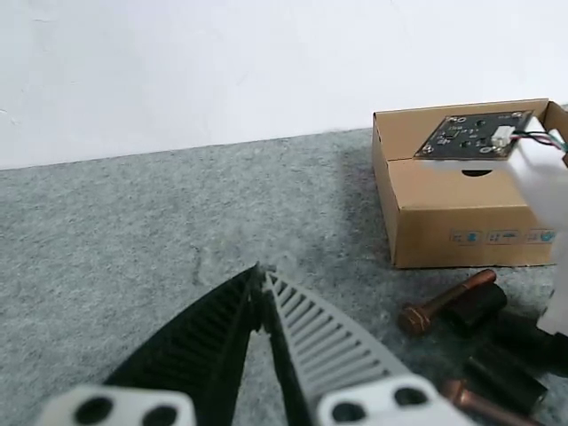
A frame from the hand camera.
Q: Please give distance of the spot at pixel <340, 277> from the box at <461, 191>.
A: 5.4 inches
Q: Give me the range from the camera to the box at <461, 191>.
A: 13.2 inches
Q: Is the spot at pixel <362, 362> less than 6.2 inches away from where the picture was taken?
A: yes
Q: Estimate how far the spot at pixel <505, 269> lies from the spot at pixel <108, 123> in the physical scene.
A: 16.6 inches
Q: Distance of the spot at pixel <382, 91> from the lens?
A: 17.2 inches
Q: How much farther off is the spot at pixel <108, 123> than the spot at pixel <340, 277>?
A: 7.1 inches
